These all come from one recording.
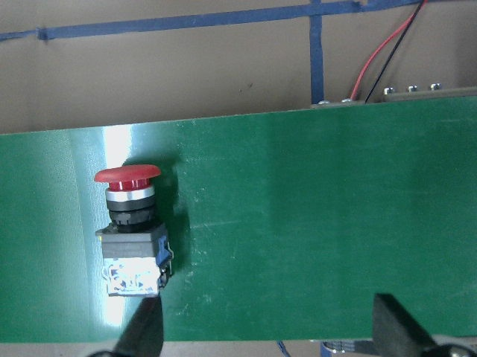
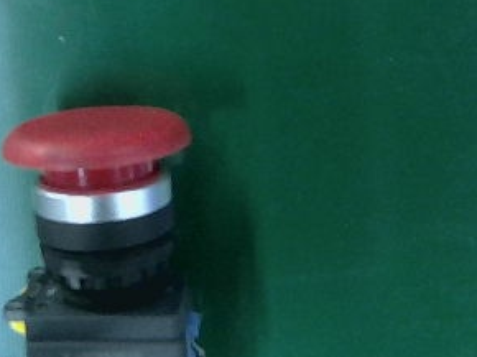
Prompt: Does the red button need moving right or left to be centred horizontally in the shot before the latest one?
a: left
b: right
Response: b

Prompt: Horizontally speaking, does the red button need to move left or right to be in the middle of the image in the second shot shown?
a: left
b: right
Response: b

